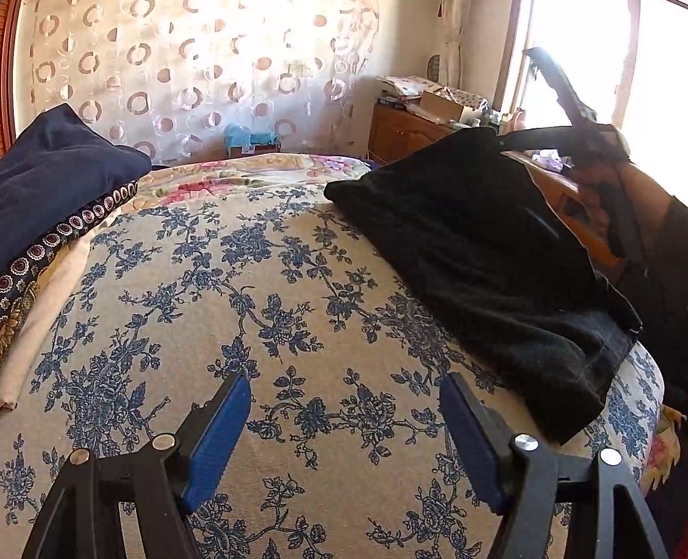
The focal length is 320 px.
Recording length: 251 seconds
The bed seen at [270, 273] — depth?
24.9 cm

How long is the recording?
251 seconds

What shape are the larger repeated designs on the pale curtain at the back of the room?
They are round, ring-like circles.

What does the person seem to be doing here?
They seem to be using a hand-held gripper to lay out or fold a dark piece of clothing.

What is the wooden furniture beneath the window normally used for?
It is normally used for storing household things and setting items on top.

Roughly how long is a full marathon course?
About 42.2 kilometres

